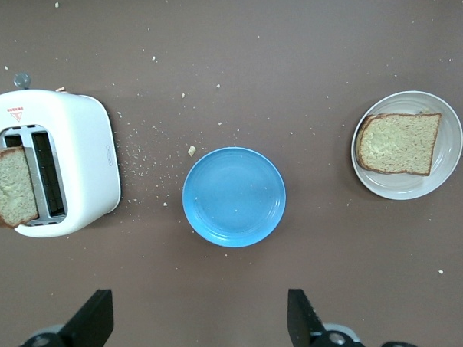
If this photo were flipped top-to-bottom, on which side of centre would the toaster be: left or right? Answer: Left
Which half of the frame is the better place to drop a tool that must not touch the toaster, right or left? Answer: Right
